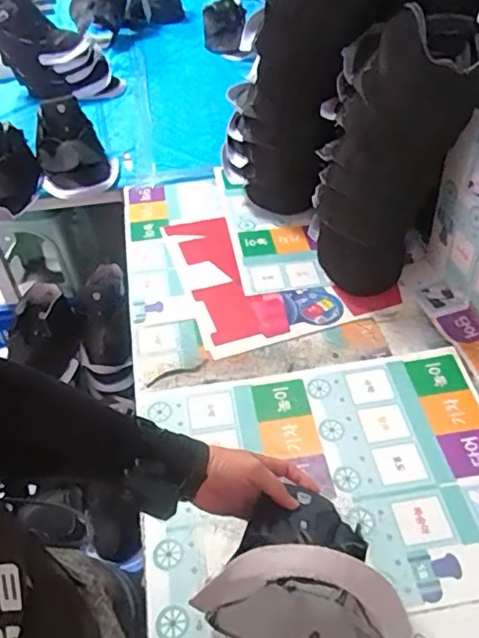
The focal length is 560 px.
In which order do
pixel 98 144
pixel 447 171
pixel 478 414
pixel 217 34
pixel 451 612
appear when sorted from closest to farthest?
pixel 451 612
pixel 478 414
pixel 447 171
pixel 98 144
pixel 217 34

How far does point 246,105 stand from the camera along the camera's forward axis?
1.115 m

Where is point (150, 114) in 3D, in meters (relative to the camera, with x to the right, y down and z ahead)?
(-0.263, -0.605, 1.666)

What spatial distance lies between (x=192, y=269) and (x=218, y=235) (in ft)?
0.403

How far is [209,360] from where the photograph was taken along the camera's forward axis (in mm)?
970

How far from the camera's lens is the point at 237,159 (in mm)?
1226

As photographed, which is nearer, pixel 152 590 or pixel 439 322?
pixel 152 590

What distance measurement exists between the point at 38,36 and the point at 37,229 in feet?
1.941

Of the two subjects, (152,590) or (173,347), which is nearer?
(152,590)

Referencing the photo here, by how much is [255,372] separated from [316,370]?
10.4cm

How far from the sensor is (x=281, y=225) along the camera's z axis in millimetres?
1254

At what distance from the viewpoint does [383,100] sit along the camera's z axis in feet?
2.755

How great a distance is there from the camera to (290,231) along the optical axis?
4.061 feet

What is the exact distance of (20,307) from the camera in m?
1.476

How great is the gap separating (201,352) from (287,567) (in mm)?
565

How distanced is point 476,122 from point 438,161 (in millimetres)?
105

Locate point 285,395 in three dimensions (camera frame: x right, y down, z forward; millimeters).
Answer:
(75, 125, 907)

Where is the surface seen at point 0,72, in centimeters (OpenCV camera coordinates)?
(-73.1, -75.3, 173.0)

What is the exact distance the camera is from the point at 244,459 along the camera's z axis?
0.630 m

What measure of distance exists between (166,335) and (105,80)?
103.7 cm

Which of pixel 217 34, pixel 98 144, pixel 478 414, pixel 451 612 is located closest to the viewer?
pixel 451 612

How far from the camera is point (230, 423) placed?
2.865 feet

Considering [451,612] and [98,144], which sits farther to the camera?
[98,144]
